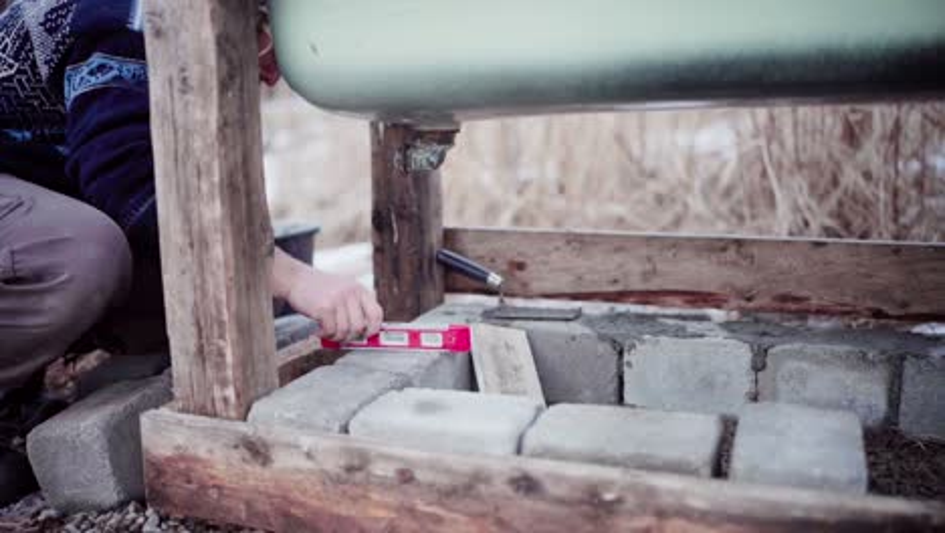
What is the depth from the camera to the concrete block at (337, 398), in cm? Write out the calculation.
Opposite edges: (247, 419), (408, 383)
Physical span parallel to the image plane ~ 27.1 cm
Apparent span = sqrt((408 - 247)**2 + (419 - 383)**2) = 165 px
Focal length ~ 780 px
Depth = focal length * physical span / apparent span = 780 * 27.1 / 165 = 128.1 cm
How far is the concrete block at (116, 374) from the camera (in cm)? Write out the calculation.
Opposite edges: (76, 383), (168, 354)
Physical span parallel to the image plane ~ 20.5 cm
Apparent span = sqrt((168 - 76)**2 + (383 - 354)**2) = 96 px
Depth = focal length * physical span / apparent span = 780 * 20.5 / 96 = 166.6 cm
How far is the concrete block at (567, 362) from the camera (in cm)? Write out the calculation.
Opposite edges: (515, 324), (617, 402)
Physical span parallel to the image plane ~ 28.2 cm
Apparent span = sqrt((617 - 515)**2 + (402 - 324)**2) = 128 px
Depth = focal length * physical span / apparent span = 780 * 28.2 / 128 = 171.8 cm
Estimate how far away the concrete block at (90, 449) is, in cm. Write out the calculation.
Opposite edges: (168, 370), (51, 506)
Physical span parallel to the image plane ~ 32.1 cm
Apparent span = sqrt((168 - 51)**2 + (506 - 370)**2) = 179 px
Depth = focal length * physical span / apparent span = 780 * 32.1 / 179 = 139.9 cm
